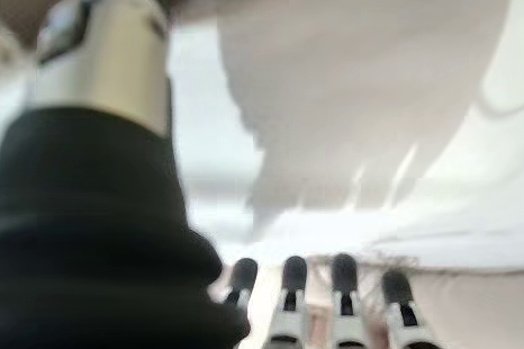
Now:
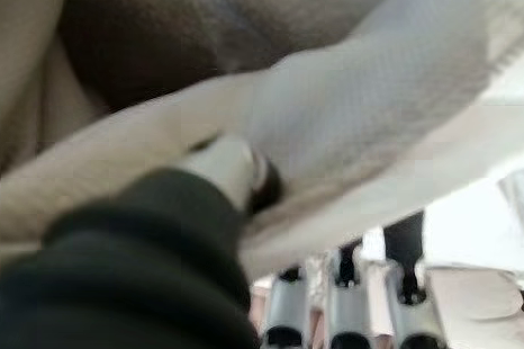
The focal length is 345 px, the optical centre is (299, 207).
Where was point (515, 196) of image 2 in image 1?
out of view
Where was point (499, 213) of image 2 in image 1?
out of view
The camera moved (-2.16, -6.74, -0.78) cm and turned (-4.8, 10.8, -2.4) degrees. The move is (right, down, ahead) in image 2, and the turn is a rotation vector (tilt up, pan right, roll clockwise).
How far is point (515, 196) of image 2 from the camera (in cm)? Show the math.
Match in image 1: out of view, so can't triangulate
Depth by eye: about 57.7 cm
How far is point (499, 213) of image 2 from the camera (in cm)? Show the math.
Match in image 1: out of view, so can't triangulate
Depth by eye: about 59.5 cm
